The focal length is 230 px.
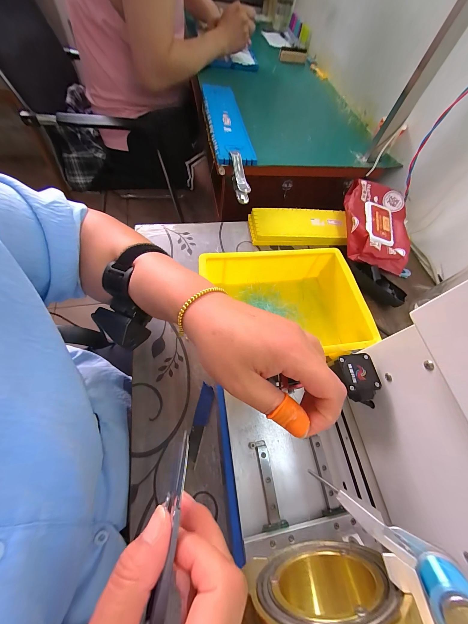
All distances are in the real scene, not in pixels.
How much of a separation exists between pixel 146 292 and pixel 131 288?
0.084ft

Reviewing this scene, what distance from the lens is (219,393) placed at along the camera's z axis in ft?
1.055

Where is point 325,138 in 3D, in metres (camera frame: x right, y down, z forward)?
(0.426, -0.808, 1.054)

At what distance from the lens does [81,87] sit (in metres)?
1.057

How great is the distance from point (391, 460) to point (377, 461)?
0.053 feet

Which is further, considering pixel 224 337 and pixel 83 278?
pixel 83 278

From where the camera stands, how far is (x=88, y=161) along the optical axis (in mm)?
885

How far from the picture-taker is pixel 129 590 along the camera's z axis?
0.358 feet

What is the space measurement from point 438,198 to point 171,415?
667mm

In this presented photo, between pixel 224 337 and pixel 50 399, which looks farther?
pixel 50 399

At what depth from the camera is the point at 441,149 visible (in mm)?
457

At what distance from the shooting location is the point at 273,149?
118.5cm

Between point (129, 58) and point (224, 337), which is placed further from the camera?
point (129, 58)

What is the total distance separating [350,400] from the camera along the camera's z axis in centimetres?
30.6

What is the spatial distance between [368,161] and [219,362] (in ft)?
2.094

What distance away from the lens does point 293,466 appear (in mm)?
282

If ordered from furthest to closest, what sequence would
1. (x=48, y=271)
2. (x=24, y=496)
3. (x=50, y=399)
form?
(x=48, y=271)
(x=50, y=399)
(x=24, y=496)

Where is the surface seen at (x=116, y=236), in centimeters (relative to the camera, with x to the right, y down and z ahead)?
(-13.3, -8.5, 25.6)

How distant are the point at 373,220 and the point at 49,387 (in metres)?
0.562

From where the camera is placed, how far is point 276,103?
97.0 centimetres

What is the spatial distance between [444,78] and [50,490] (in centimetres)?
83.6

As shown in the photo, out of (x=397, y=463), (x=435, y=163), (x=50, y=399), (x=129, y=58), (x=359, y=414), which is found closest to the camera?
(x=50, y=399)

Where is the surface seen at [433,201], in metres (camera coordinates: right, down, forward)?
(0.431, -0.238, 0.490)
